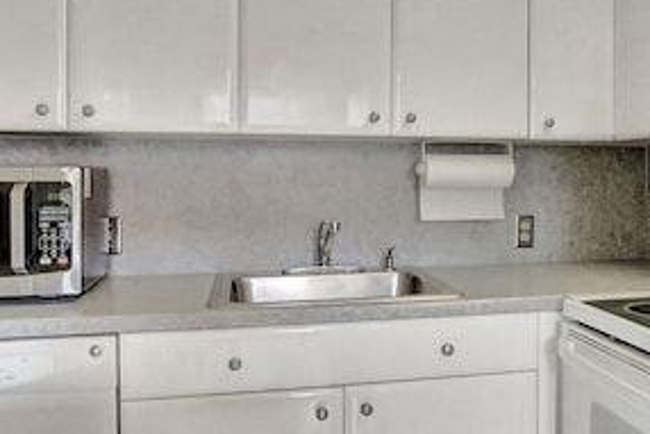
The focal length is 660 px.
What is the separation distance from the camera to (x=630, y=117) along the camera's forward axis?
1877 mm

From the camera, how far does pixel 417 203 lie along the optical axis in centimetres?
225

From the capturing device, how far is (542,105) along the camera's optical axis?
76.8 inches

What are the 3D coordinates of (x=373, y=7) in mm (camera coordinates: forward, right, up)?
(1874, 147, 606)

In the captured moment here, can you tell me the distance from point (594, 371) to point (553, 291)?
0.30 meters

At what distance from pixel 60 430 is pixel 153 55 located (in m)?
0.93

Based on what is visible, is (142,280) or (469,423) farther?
(142,280)

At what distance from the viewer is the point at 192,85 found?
1.85 meters

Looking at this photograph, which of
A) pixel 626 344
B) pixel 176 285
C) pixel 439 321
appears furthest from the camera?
pixel 176 285

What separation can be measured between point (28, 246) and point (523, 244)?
59.6 inches

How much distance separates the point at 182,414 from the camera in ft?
5.42

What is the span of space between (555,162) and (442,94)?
0.63m

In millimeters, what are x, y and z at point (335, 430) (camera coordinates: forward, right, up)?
(1691, 39, -515)

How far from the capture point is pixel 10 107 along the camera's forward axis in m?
1.83

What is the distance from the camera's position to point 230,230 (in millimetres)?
2205

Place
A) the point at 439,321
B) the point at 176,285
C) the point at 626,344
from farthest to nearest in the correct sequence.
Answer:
the point at 176,285 > the point at 439,321 > the point at 626,344

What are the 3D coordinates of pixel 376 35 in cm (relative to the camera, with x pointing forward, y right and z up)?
(188, 15, 53)

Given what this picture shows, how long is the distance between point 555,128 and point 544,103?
0.28ft

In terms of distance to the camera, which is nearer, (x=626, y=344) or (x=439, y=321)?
(x=626, y=344)

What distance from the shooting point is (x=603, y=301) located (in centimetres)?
162

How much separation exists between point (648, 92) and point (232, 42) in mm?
1190

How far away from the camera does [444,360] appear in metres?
1.70

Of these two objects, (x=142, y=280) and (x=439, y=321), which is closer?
(x=439, y=321)
